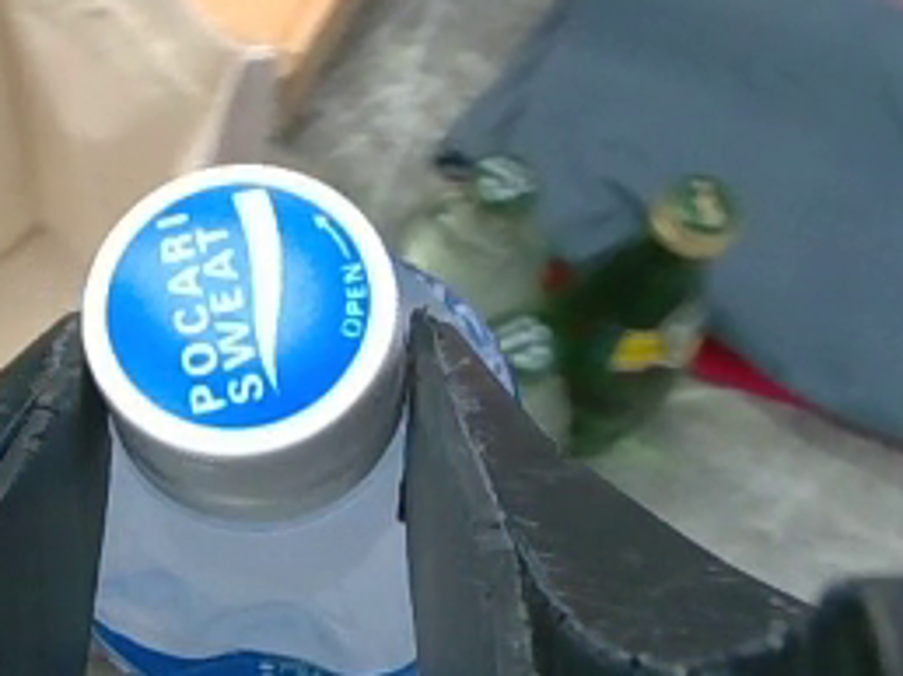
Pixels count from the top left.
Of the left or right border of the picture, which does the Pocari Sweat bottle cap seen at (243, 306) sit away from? right
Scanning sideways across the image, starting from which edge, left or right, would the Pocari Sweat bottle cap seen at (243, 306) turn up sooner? left
